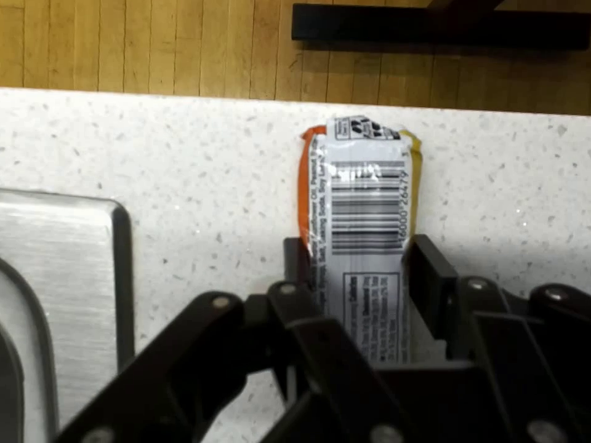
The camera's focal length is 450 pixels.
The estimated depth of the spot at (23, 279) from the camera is 179 millimetres.
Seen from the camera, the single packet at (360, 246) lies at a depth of 163 millimetres.
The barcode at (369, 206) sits 162 millimetres from the camera.
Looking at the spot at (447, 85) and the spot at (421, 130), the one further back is the spot at (447, 85).
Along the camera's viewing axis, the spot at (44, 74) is 1013 millimetres out.
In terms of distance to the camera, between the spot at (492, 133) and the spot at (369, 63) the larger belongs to the spot at (369, 63).
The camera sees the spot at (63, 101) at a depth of 175 millimetres.
